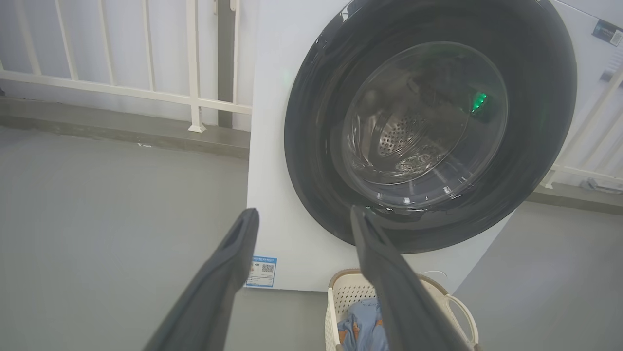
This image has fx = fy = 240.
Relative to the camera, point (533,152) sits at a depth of 41.8cm.
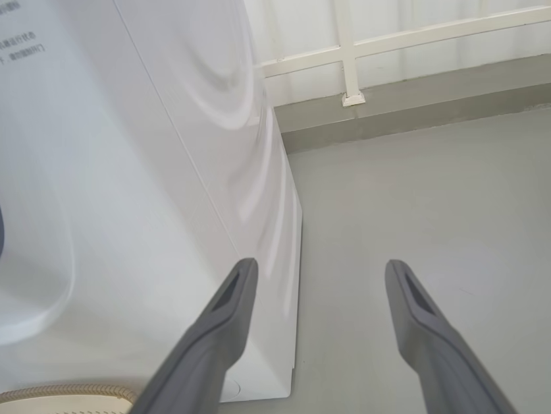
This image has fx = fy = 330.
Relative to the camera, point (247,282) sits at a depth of 9.6cm.
